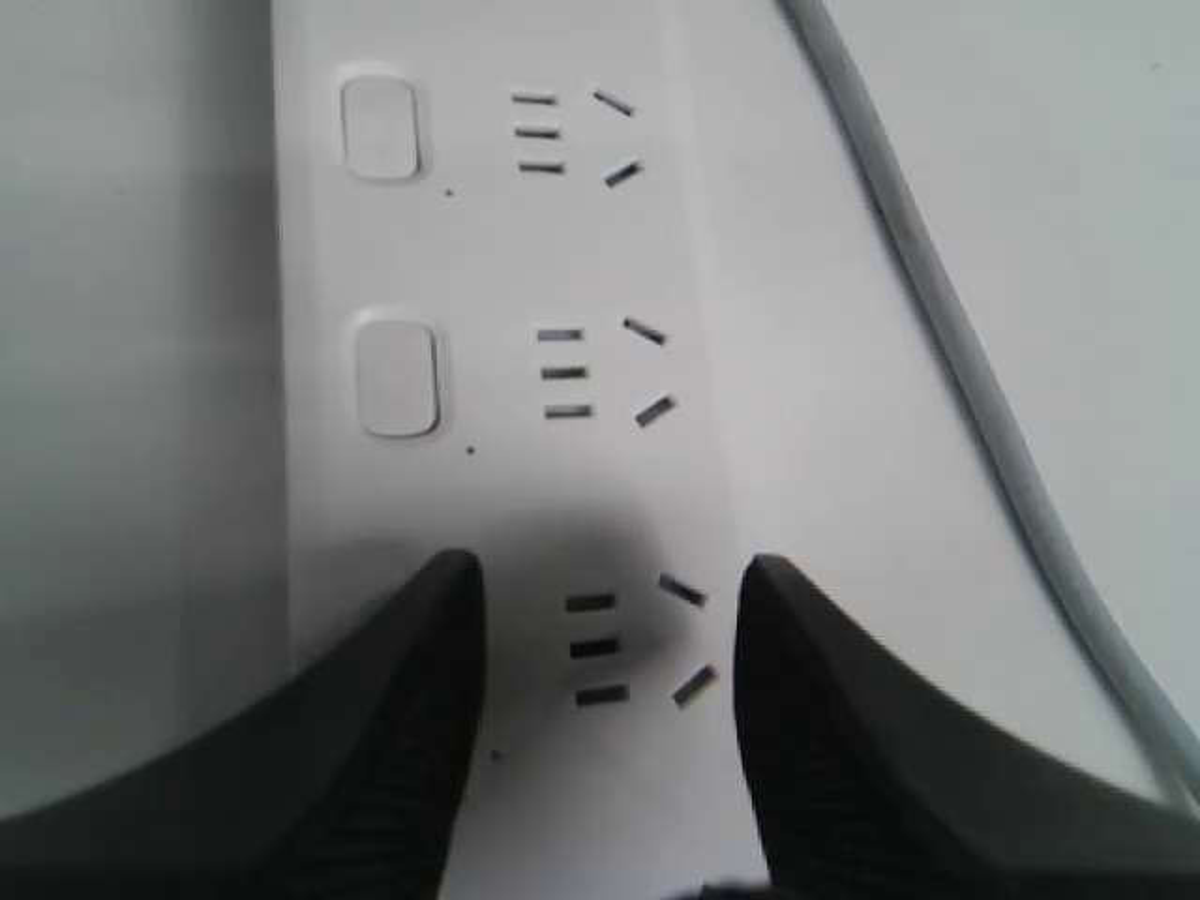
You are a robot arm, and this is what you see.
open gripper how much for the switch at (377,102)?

1.1 cm

